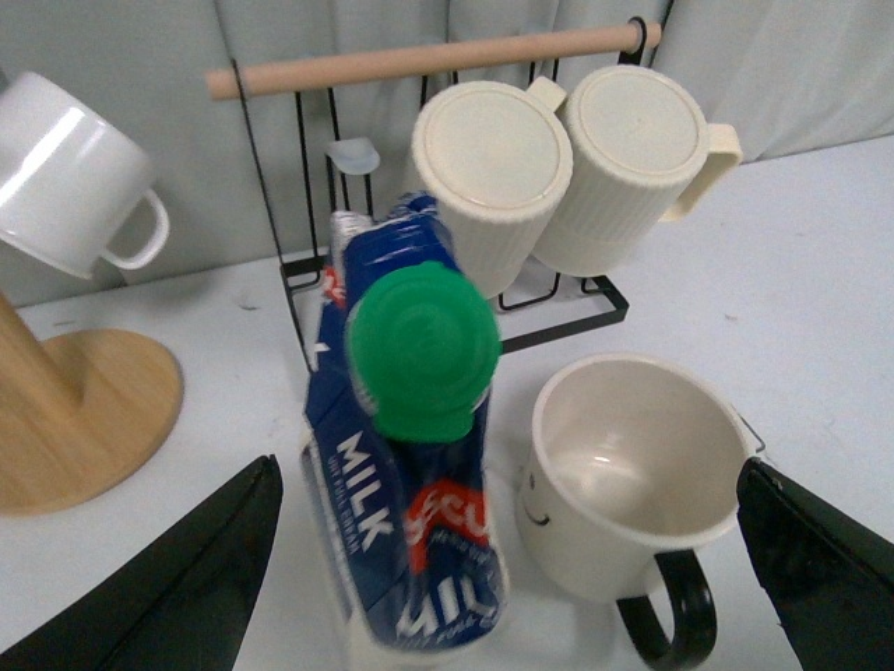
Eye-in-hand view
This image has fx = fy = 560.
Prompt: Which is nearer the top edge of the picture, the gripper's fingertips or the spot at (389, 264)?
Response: The spot at (389, 264).

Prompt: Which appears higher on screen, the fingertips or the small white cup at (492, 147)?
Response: The small white cup at (492, 147).

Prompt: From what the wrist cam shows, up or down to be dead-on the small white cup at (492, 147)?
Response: Up.

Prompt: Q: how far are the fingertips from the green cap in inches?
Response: 1.0 in.

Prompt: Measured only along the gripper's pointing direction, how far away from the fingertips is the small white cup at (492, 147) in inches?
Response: 7.2 in.

